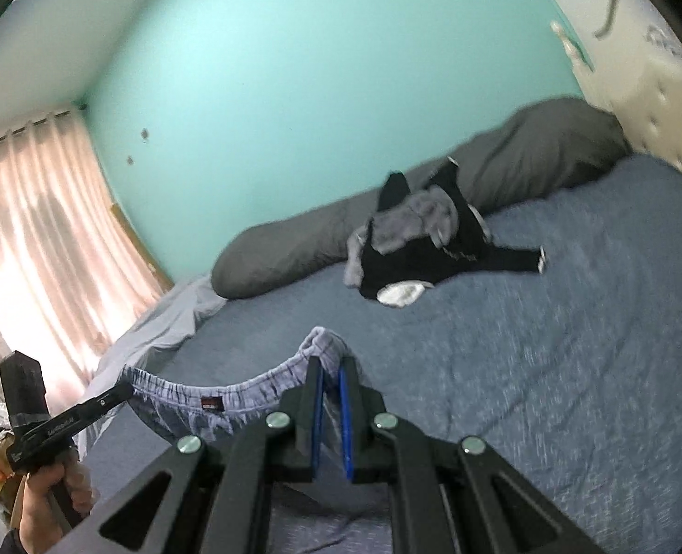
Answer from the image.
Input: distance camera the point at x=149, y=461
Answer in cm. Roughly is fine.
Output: I'd say 47 cm.
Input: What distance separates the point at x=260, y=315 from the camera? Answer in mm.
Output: The depth is 1002 mm.
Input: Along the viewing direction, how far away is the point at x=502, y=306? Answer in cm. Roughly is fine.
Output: Looks like 46 cm.
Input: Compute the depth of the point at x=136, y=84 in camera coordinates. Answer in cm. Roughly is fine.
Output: The camera is 120 cm from the point at x=136, y=84.
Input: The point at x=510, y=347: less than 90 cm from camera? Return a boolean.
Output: true
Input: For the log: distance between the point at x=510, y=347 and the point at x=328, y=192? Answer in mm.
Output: Approximately 1056 mm.
